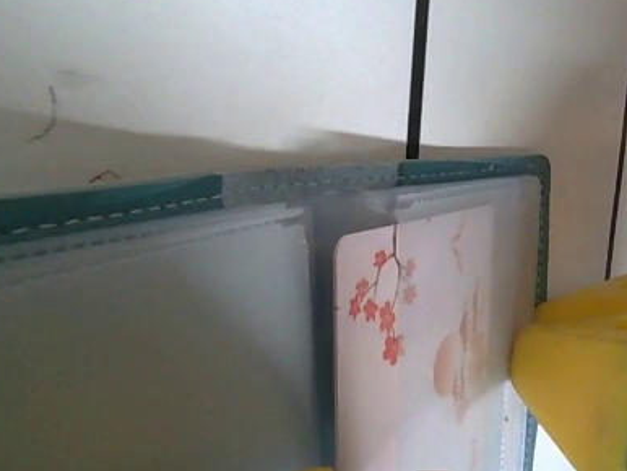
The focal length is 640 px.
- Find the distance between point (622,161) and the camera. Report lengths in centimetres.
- The depth is 19.4 cm.
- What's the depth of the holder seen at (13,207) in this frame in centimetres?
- About 7.9 cm from the camera.
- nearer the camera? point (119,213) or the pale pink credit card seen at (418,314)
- Closer: point (119,213)
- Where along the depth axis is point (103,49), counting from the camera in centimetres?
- 8.6 cm from the camera.
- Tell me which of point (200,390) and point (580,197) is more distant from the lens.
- Point (580,197) is the more distant one.
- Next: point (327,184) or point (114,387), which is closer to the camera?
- Point (114,387) sits closer.
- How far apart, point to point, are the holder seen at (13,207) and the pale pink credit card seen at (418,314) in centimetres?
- Approximately 7.5 cm.
